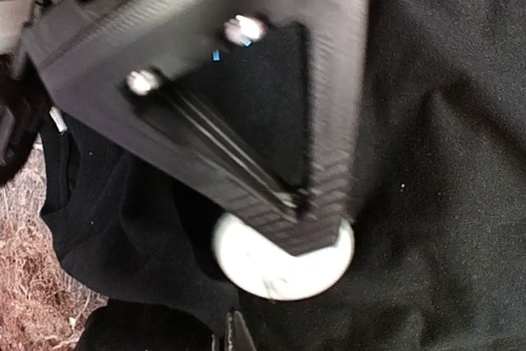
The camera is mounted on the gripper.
1. Suppose a fan blew on the clothing from the side that faces away from the centre of the picture. Which way would it get pushed, left or right?
Left
2. If the brooch were nudged slightly to the left in the image, would the gap between it and the clothing in the photo shrink?
No
